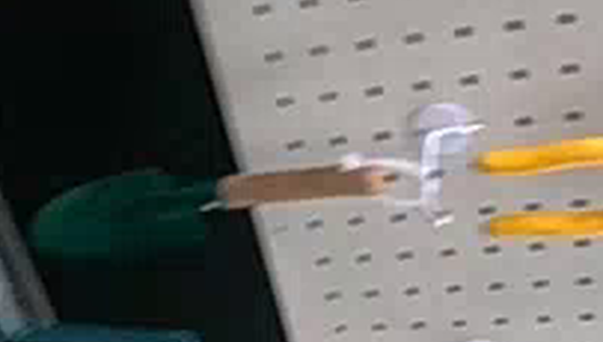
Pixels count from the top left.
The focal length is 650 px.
**Is the surface at (340, 159) more remote from the camera than the point near (601, 156)?**
yes

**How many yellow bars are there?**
There are two yellow bars.

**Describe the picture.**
A green-bladed tool with a wooden handle hangs by a white loop from a hook on a pale perforated board, with yellow bars at the right edge.

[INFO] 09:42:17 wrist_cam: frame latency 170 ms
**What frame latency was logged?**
170 ms

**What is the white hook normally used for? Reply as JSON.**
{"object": "white hook", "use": "hanging things up"}

**Which object has the greater depth, the surface at (491, 179) or the surface at (322, 286)? Reply in plain English.**
the surface at (322, 286)

